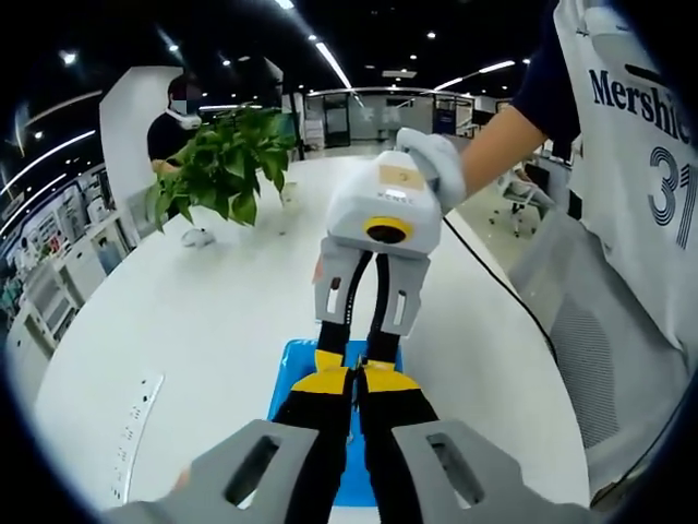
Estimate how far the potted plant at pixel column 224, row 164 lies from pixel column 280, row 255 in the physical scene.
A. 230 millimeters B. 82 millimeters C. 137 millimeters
A
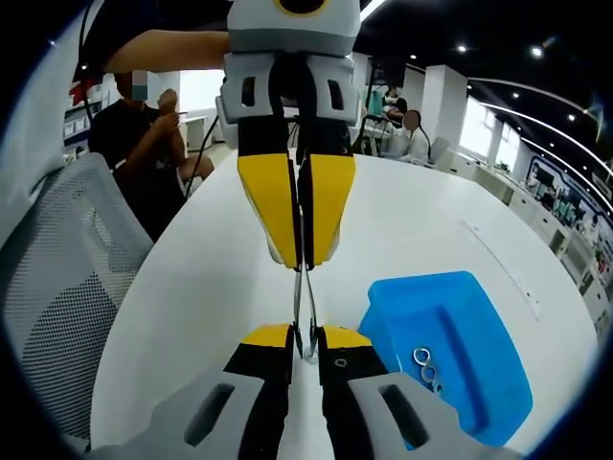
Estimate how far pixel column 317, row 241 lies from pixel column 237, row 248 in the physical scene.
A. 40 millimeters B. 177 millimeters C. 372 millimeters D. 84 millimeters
B
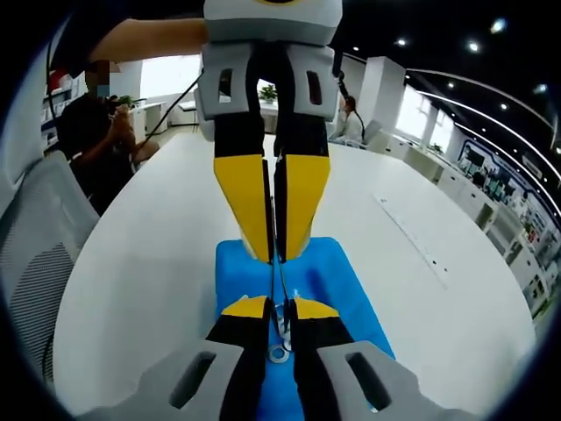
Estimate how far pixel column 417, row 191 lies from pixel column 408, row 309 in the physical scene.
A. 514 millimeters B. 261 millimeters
A
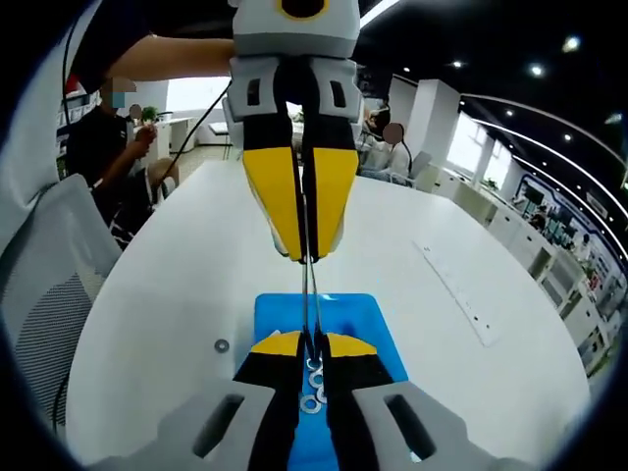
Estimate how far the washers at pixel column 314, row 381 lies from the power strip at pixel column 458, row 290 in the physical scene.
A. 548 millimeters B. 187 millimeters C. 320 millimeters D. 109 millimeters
C
